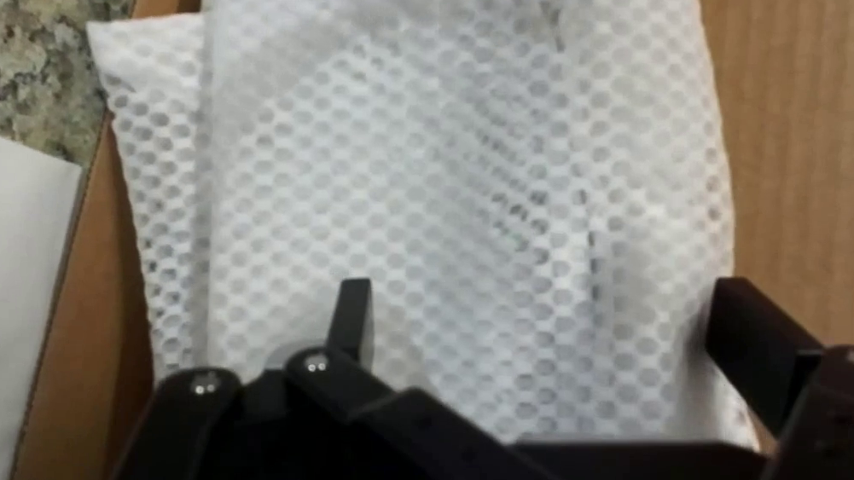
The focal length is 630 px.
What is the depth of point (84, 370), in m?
0.171
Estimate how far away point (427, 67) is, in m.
0.164
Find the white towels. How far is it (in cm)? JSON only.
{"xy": [459, 148], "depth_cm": 16.2}
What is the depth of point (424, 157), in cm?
16.3
